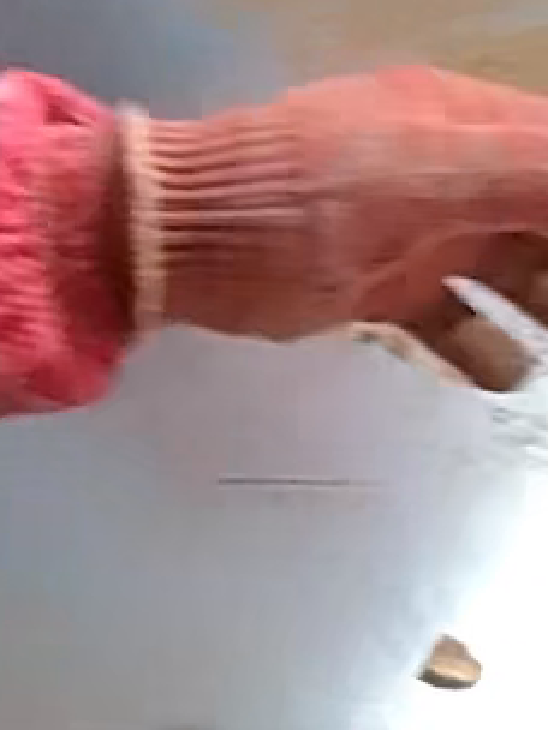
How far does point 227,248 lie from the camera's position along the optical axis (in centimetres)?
34.5

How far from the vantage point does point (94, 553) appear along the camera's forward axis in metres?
0.624

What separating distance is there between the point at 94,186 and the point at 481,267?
0.140 metres

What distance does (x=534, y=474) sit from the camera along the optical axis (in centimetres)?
66.5

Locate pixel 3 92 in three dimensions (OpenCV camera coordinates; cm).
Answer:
(-7.0, -7.1, 34.9)

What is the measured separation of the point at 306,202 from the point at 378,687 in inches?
13.22

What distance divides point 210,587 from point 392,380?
0.143 metres

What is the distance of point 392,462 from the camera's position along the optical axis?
0.666 meters

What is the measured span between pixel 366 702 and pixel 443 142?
0.343m

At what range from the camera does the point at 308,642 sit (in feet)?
2.030

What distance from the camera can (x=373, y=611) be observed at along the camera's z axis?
630 mm

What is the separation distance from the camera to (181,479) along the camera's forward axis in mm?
650

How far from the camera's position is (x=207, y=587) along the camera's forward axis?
626 millimetres

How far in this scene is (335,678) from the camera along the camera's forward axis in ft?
2.009

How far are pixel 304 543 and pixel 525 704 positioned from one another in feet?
0.409

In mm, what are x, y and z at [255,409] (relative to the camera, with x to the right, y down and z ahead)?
(-9, 22, 668)

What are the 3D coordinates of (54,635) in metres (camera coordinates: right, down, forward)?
(-0.098, 0.121, 0.603)
